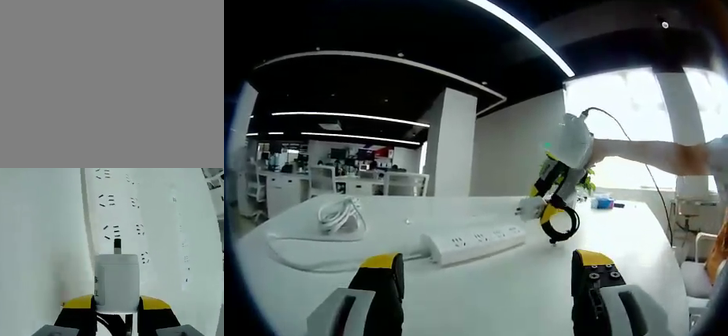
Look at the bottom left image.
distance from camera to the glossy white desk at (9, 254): 13 cm
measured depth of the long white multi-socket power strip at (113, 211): 18 cm
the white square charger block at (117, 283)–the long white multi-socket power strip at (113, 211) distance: 11 cm
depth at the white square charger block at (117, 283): 10 cm
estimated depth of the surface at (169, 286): 27 cm
